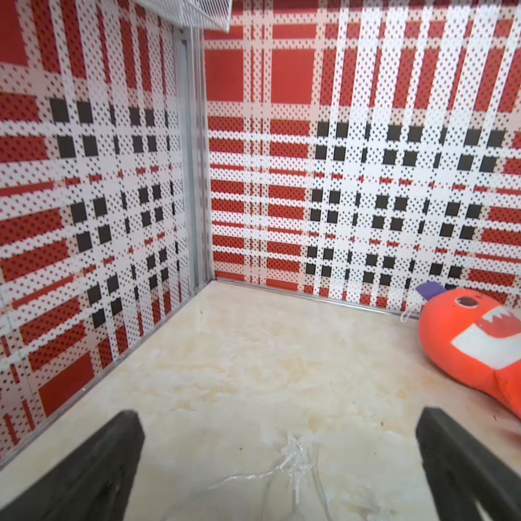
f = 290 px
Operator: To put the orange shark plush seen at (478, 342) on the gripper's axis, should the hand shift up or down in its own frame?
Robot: Move the gripper down.
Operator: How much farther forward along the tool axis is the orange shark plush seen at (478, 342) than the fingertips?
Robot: 182 millimetres.
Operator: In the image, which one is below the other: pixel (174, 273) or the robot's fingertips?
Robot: The robot's fingertips appear below pixel (174, 273) in the image.
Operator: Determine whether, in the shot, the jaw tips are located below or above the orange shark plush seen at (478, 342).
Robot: The jaw tips appear below the orange shark plush seen at (478, 342) in the shot.
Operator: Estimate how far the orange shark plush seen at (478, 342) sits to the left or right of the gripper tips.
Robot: Looks like 216 millimetres right.
